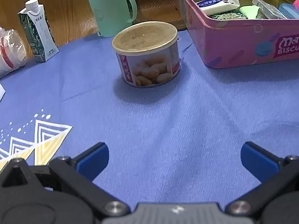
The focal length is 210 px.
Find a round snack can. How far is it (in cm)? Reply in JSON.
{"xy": [148, 52], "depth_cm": 22.4}
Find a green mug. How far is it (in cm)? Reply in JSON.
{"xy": [111, 13], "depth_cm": 37.6}
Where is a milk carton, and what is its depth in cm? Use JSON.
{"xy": [37, 32], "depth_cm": 32.6}
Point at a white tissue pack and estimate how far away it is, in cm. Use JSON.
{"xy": [216, 5], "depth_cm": 35.4}
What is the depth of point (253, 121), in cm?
20.3
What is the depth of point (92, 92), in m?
0.258
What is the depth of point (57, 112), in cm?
23.4
